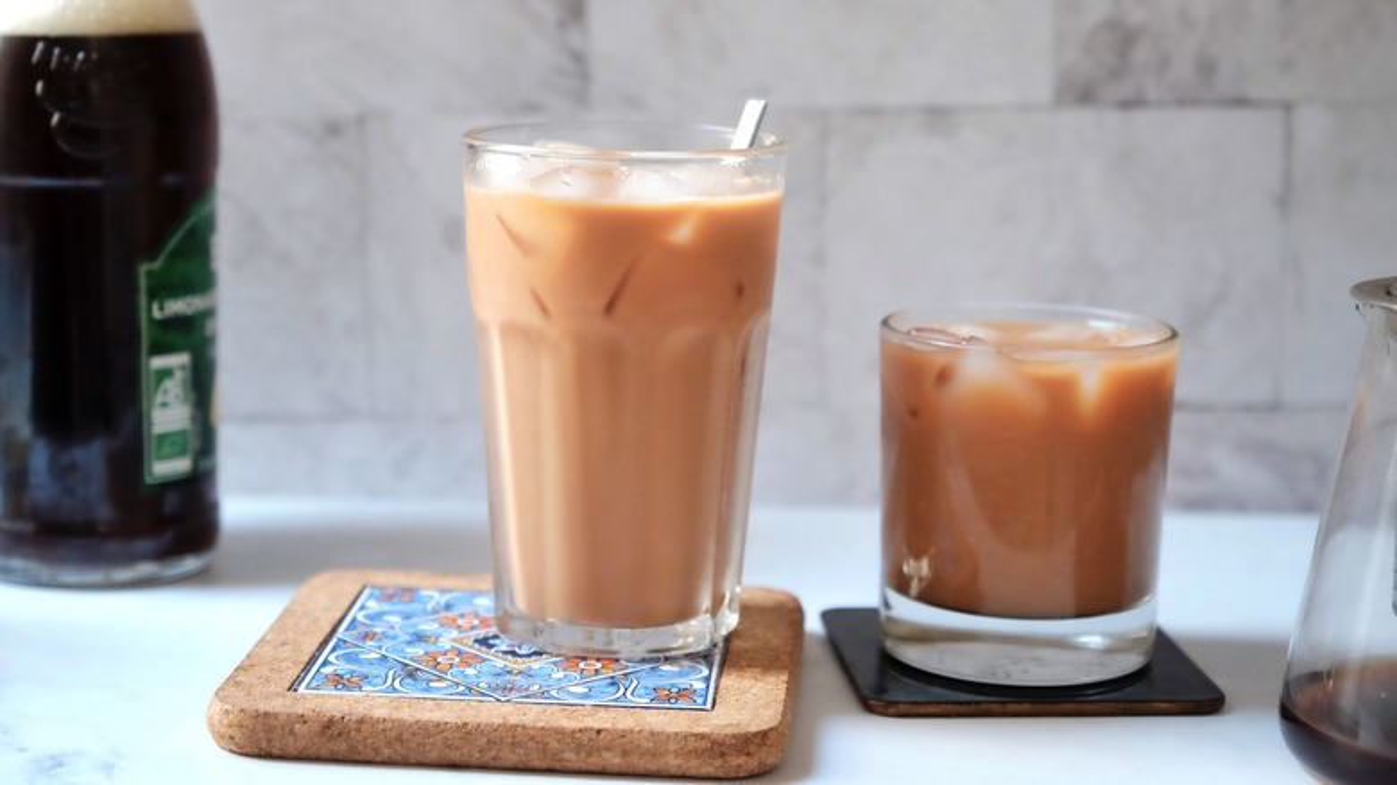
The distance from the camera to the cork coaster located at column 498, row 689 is 69 cm.
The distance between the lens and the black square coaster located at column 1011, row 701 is 69 cm.
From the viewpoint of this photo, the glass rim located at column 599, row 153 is 69 cm away.
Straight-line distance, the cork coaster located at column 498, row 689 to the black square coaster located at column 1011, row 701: 14 cm.
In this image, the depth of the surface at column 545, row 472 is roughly 72 cm.
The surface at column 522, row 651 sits 72 cm from the camera.
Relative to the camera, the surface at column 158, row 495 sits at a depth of 81 cm.
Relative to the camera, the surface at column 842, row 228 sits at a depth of 91 cm.
